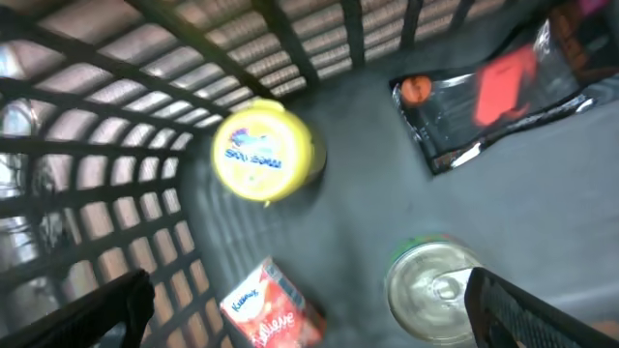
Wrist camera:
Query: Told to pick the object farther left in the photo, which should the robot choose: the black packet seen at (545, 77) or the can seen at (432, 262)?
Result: The can
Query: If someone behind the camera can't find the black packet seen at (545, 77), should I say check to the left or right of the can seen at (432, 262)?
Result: Right
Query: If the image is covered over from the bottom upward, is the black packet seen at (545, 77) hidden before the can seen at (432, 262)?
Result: No
